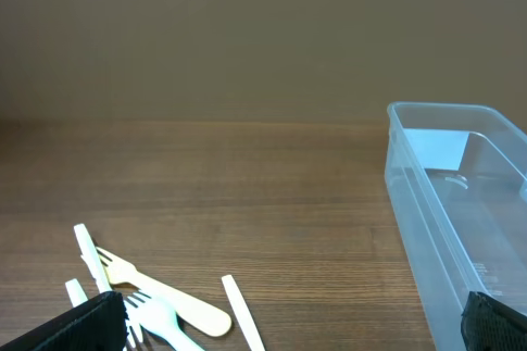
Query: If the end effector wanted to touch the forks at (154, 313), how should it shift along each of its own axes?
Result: Left: 107 mm, down: 134 mm and forward: 126 mm.
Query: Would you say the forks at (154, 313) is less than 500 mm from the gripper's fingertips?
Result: Yes.
